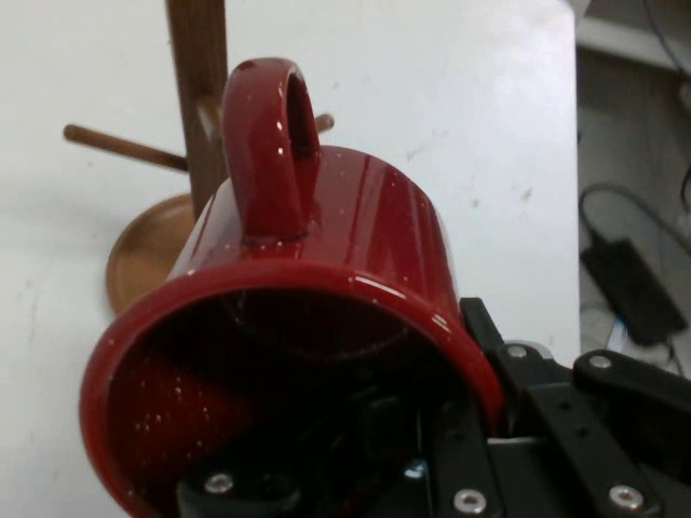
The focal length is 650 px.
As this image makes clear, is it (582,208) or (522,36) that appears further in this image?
(582,208)

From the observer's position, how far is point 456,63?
64.2 cm

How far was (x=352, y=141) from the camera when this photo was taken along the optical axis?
0.571m

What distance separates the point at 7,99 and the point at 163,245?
0.675 feet

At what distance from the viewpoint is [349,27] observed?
648mm

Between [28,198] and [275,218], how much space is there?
432 mm

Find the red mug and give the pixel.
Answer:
[314, 313]

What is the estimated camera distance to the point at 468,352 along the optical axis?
131 mm

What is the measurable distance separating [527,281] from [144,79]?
36.9cm

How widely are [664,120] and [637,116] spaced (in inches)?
2.38

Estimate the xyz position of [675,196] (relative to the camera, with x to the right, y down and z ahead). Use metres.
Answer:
(0.664, -0.124, 1.330)

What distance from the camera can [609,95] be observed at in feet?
4.797

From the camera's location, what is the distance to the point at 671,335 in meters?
1.129

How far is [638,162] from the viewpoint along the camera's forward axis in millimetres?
1366

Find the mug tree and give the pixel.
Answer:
(189, 141)

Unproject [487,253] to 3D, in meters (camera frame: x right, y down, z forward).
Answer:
(0.114, -0.004, 0.526)

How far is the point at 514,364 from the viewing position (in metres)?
0.143

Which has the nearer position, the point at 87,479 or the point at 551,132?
the point at 87,479

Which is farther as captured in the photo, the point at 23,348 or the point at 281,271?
the point at 23,348
